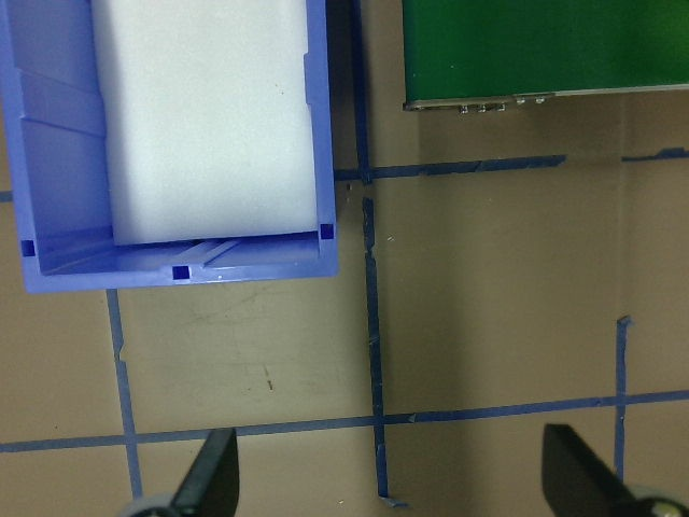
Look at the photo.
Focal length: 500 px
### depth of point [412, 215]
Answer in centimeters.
45.7 centimeters

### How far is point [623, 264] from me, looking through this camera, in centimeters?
46.8 centimeters

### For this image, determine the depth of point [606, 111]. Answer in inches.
17.5 inches

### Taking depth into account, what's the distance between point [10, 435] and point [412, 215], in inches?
17.4 inches

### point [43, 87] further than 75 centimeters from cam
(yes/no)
no

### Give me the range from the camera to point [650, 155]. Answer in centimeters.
45.3 centimeters

